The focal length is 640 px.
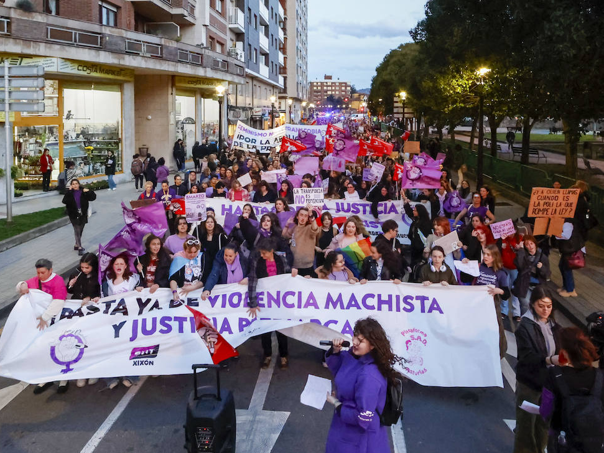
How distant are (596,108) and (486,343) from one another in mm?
11772

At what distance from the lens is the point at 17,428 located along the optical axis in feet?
20.4

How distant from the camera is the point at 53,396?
22.9ft

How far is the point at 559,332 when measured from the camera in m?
4.22

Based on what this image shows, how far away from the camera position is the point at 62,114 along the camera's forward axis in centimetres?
2474

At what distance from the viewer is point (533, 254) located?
9488mm

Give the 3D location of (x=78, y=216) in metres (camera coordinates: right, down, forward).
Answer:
(-4.92, -0.21, 13.87)

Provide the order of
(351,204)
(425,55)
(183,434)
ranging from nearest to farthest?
(183,434), (351,204), (425,55)

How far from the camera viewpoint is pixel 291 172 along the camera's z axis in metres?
19.1

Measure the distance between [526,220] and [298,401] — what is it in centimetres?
681

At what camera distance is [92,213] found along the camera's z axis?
19.8 m

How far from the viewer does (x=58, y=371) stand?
22.2 ft

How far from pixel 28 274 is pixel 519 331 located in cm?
1004

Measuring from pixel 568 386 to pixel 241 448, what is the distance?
3.05 meters

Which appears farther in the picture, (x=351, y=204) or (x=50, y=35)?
(x=50, y=35)

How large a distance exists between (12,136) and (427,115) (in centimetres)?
3611

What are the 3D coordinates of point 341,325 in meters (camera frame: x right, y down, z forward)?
(0.46, 1.15, 7.41)

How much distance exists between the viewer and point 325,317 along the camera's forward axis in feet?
24.5

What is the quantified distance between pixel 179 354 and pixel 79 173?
68.4 feet

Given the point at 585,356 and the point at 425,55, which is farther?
the point at 425,55

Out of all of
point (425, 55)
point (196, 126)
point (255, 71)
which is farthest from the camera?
point (255, 71)

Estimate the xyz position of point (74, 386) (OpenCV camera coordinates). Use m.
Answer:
(-2.61, 1.84, 7.24)

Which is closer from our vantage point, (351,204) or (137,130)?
(351,204)
